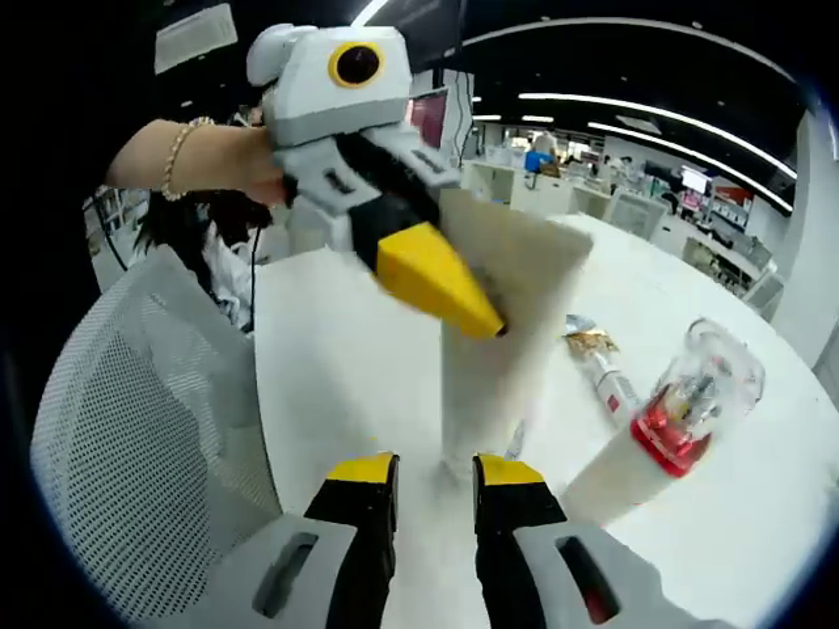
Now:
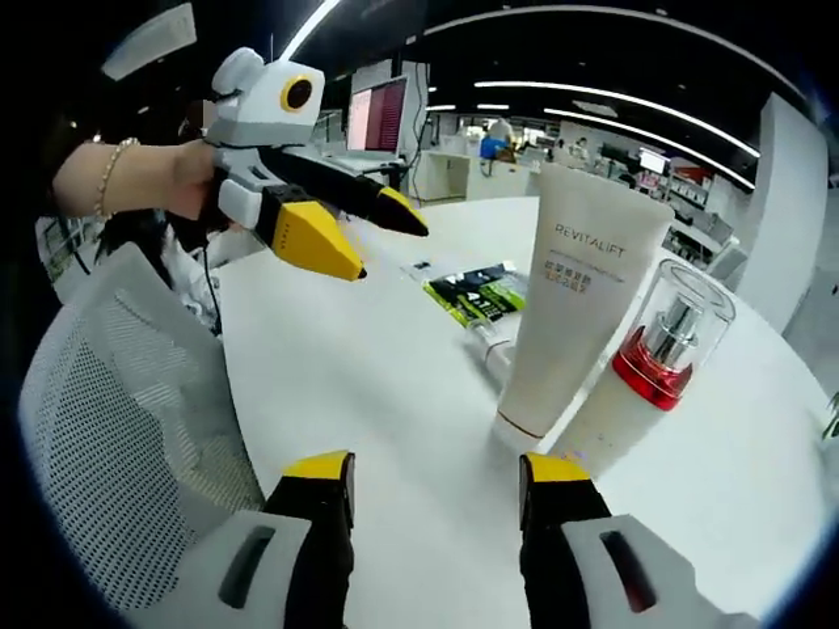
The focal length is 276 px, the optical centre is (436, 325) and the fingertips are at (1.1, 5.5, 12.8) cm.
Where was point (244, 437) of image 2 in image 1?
[266, 442]
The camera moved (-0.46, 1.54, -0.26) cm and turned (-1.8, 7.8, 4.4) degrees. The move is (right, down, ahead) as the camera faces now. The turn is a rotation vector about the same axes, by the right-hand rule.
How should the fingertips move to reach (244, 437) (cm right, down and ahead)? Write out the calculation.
Match in image 1: (266, 442)
Lens distortion: too large to triangulate
Estimated depth ~ 17.8 cm
Right of the camera ~ -16.4 cm
Down from the camera ~ 9.5 cm
From the fingertips = (right, down, depth) - fingertips = (-16.4, 9.5, 17.8) - (1.1, 5.5, 12.8) = (-17.5, 4.0, 5.0) cm
Would closing now pinch that exact spot? no
